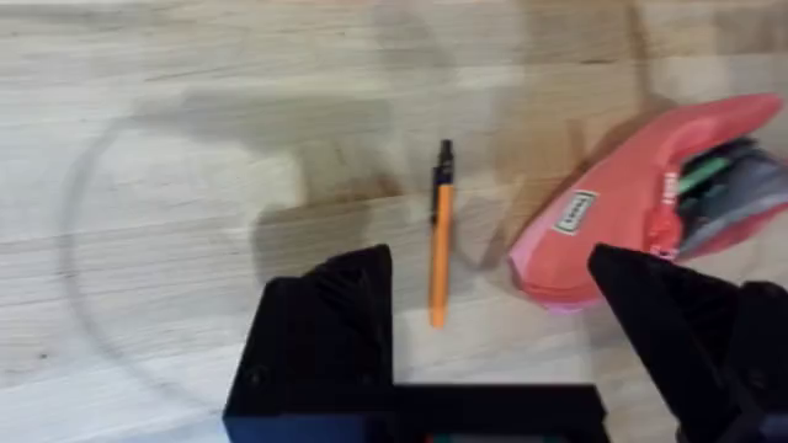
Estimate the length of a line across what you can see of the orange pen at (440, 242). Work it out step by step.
Physical size ≈ 14.3 cm
Edges: (437, 326), (445, 141)
Apparent size = sqrt((445 - 437)^2 + (326 - 141)^2) = 185 px
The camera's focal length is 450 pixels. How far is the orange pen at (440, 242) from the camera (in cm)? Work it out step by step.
Distance from the camera = focal length * physical size / apparent size = 450 * 14.3 / 185 = 34.8 cm
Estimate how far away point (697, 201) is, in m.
0.37
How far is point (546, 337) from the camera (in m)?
0.39
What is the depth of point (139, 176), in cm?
29.0
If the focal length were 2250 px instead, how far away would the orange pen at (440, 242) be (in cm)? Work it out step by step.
Distance from the camera = focal length * physical size / apparent size = 2250 * 14.3 / 185 = 173.9 cm
